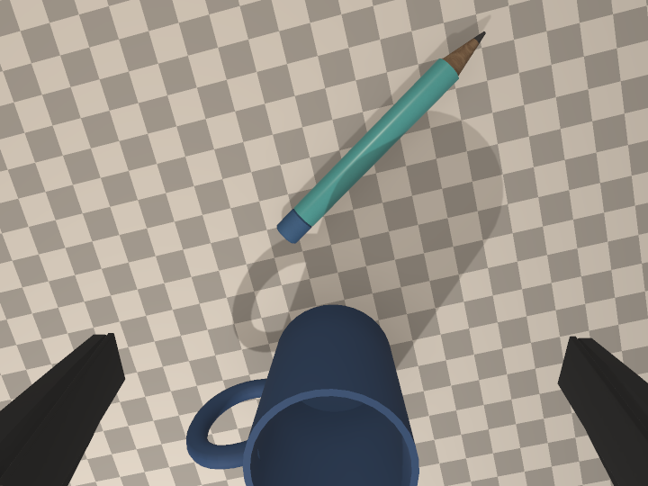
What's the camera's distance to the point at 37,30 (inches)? 9.9
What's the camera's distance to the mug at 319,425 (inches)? 10.6
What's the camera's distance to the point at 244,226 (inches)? 10.6
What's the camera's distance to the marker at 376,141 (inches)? 9.6
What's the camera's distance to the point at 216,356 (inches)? 11.2
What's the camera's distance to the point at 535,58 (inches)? 9.7
